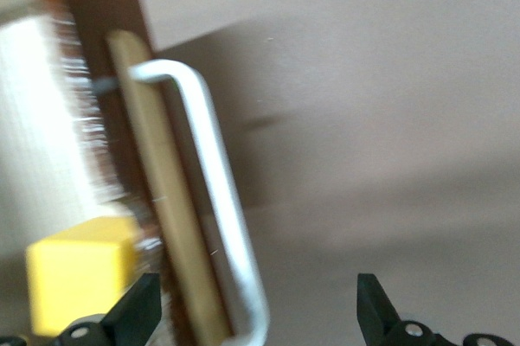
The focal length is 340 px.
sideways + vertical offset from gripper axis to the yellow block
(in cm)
8.9 left, then 0.6 up
